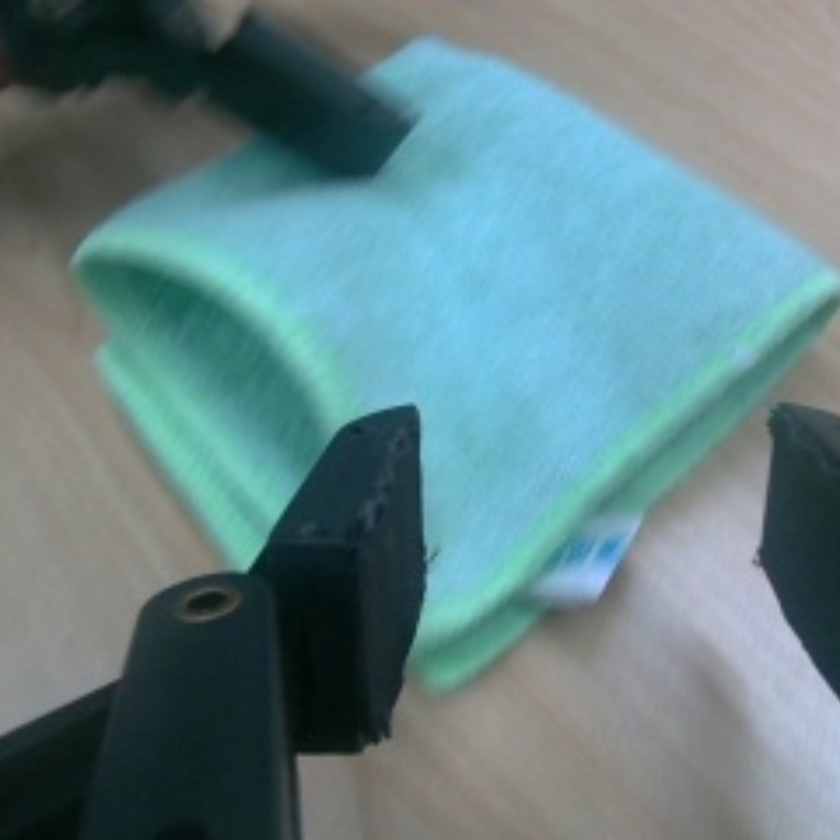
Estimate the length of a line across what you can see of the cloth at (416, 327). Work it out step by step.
Actual size ≈ 12.8 cm
Endpoints: (225, 554), (596, 116)
Size in pixels = √((596 − 225)² + (554 − 116)²) = 574 px
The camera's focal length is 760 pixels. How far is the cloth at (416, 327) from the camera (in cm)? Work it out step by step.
Depth = focal length × actual size / size in pixels = 760 × 12.8 / 574 = 16.9 cm
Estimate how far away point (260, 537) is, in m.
0.160
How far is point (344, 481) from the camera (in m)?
0.080
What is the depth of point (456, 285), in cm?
16.5
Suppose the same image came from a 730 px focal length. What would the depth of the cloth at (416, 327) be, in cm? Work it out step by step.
Depth = focal length × actual size / size in pixels = 730 × 12.8 / 574 = 16.3 cm
